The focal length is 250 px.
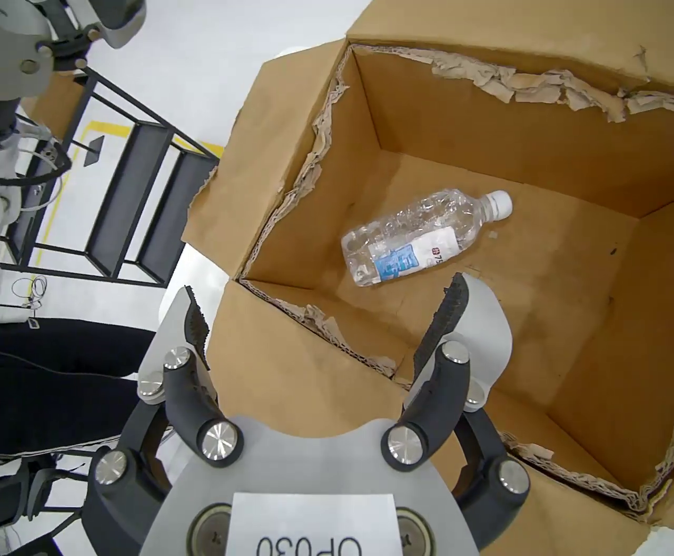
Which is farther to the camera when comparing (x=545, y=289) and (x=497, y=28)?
(x=545, y=289)

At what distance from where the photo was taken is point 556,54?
137mm

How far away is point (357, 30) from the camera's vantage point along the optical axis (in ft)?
0.66

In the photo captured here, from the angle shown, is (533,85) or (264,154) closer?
(533,85)

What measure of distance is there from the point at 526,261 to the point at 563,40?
206 mm

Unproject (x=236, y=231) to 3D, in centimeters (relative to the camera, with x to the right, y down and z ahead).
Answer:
(-8.2, -4.1, 25.1)

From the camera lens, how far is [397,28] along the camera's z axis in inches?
7.38

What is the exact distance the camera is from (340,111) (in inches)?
9.44

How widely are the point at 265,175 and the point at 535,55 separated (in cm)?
22.4

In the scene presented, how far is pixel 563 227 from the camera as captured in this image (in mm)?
252

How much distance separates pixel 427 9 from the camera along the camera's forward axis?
0.594ft

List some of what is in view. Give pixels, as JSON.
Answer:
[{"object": "black rack", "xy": [132, 201]}]

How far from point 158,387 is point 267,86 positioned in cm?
30.0

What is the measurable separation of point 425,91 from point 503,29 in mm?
70

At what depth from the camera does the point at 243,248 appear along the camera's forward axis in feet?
0.80

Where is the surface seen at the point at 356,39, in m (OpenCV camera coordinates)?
(0.033, -0.201, 0.203)

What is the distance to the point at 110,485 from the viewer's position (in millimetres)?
73

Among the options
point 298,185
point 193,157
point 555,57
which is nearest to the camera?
point 555,57
